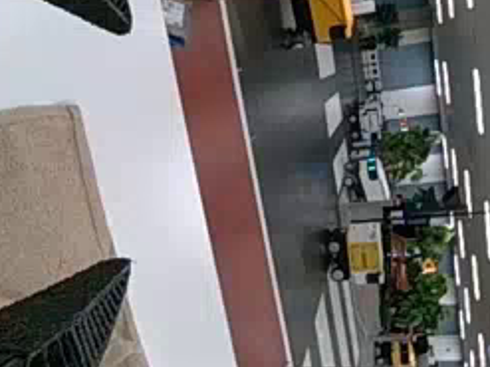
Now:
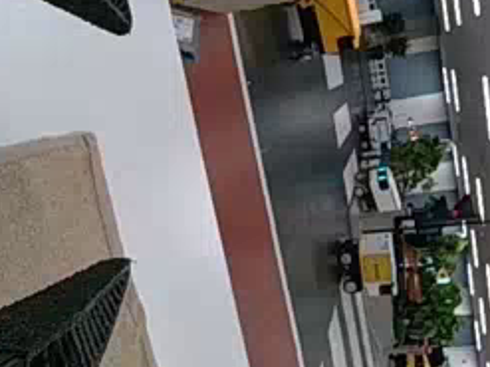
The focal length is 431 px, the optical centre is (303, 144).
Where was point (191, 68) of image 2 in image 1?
[180, 53]
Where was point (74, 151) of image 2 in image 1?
[58, 122]
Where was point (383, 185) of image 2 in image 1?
[373, 175]
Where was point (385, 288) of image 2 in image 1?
[372, 277]
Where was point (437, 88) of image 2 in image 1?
[429, 80]
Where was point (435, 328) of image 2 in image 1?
[420, 316]
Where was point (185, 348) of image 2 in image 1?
[167, 319]
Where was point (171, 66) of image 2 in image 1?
[157, 44]
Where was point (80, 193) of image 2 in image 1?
[64, 163]
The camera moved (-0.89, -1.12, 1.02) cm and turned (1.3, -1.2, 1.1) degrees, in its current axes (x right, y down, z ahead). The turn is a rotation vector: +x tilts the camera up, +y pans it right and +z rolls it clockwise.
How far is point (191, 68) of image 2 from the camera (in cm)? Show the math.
Match in image 1: (180, 53)
Lens distortion: small
Corrected for the turn = (180, 53) rotated by (-1.3, 1.2, -1.1) degrees = (189, 66)
Disparity in x = 189 − 191 = -2 px, too small to triangulate
Estimated depth ≈ 235.3 cm
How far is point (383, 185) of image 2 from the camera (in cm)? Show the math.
Match in image 1: (373, 175)
Lens distortion: small
Corrected for the turn = (373, 175) rotated by (-1.3, 1.2, -1.1) degrees = (383, 184)
Disparity in y = 184 − 185 = -1 px, too small to triangulate
Estimated depth ≈ 745.9 cm
